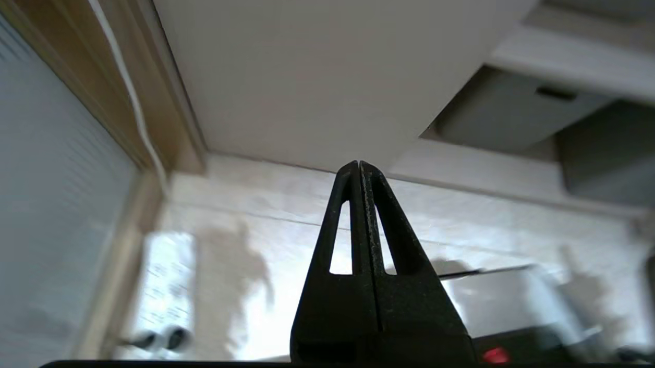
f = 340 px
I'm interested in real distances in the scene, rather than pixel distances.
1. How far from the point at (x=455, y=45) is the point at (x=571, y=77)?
0.198 m or so.
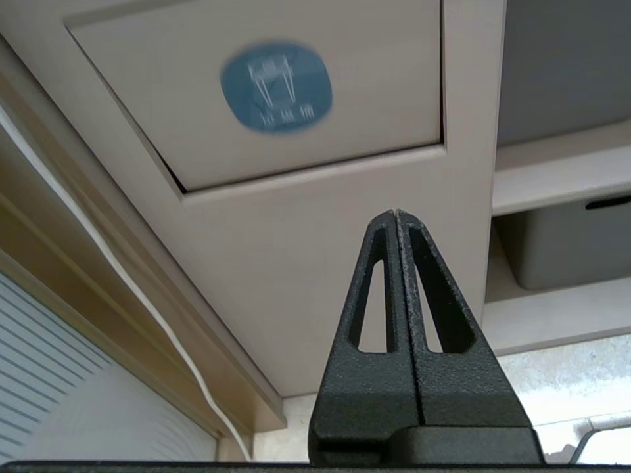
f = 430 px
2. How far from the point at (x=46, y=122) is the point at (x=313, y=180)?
0.246 m or so.
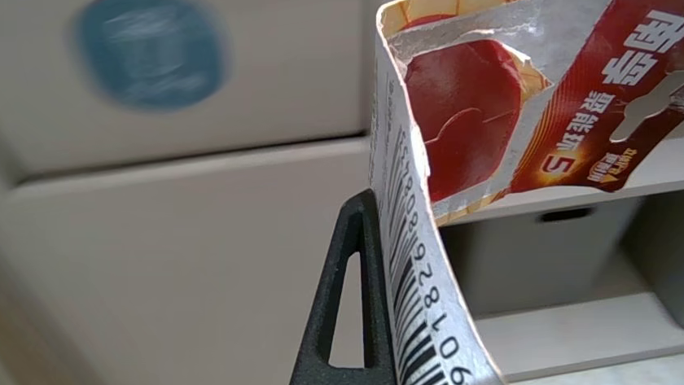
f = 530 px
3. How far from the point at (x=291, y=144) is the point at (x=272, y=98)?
0.054 m or so.
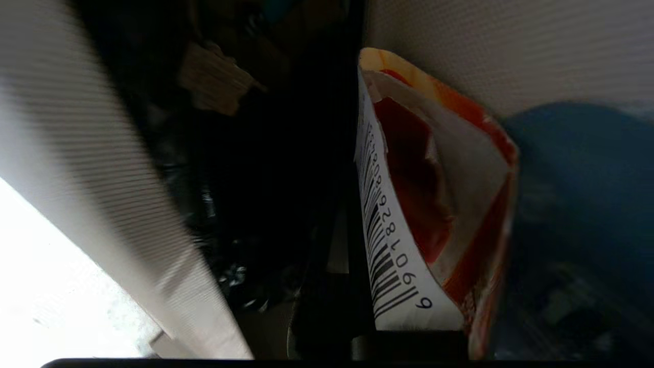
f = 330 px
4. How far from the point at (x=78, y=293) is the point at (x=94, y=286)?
0.032 m or so.
